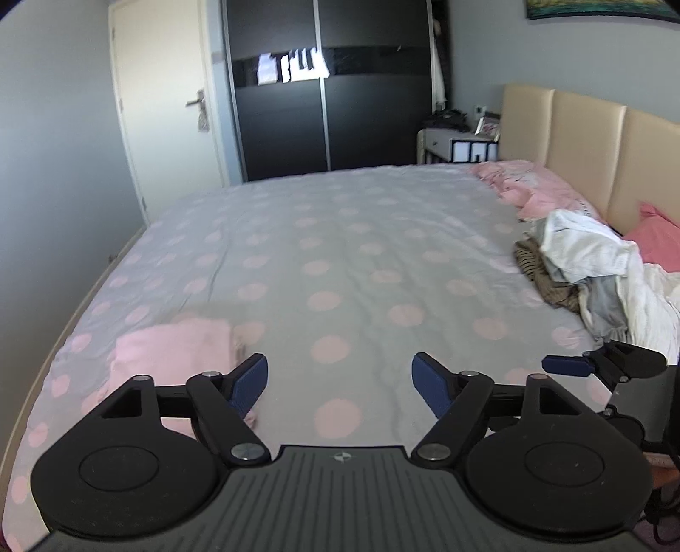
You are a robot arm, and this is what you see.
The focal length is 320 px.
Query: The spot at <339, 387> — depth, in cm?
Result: 51.2 centimeters.
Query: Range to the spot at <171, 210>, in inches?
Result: 53.9 inches.
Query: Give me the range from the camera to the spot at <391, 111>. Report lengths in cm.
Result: 229.2 centimeters.
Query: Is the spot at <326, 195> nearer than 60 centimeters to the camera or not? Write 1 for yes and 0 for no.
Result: 0
